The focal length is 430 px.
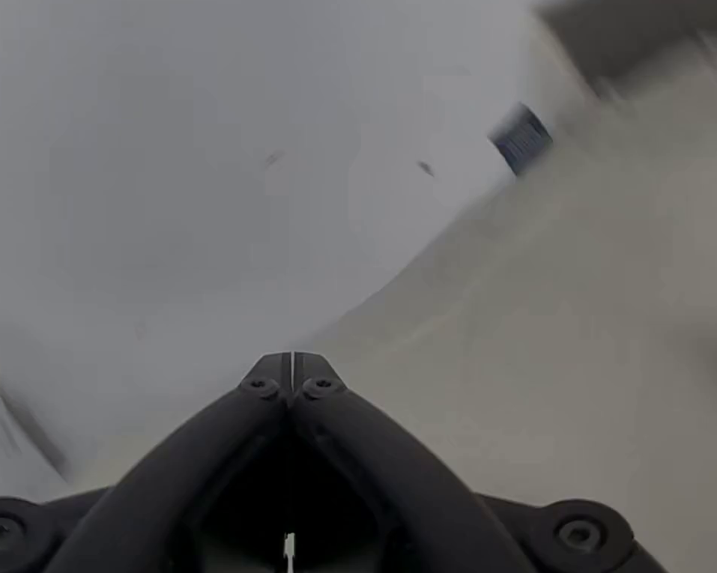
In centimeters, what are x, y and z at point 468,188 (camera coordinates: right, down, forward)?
(33.2, -27.7, 121.9)

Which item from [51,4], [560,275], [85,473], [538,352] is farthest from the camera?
[85,473]

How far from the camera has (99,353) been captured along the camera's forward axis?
1.191m

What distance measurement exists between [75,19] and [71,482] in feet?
5.132

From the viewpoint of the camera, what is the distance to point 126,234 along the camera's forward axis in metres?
1.109

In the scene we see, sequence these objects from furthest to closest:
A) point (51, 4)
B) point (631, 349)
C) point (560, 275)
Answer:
point (51, 4)
point (560, 275)
point (631, 349)

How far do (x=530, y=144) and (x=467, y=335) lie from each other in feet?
2.543

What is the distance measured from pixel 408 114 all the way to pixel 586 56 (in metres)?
0.568

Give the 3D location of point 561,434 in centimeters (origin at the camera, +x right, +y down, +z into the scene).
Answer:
(22.1, 17.1, 42.8)

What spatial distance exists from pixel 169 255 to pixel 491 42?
3.857ft

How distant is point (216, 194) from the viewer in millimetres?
1119

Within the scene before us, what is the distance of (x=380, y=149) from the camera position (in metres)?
1.155

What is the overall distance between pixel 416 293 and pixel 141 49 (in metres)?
1.021

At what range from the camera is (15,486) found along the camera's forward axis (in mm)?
947

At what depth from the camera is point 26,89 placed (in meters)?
0.935

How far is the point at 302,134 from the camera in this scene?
1.112m

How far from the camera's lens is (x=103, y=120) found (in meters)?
1.010

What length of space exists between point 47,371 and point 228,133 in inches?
40.35

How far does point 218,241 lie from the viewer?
1153mm

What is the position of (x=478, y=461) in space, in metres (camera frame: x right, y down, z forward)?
(0.143, 0.210, 0.477)

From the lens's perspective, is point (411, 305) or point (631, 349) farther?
point (411, 305)

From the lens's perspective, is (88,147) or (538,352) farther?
(88,147)

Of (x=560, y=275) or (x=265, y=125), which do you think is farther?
(x=265, y=125)
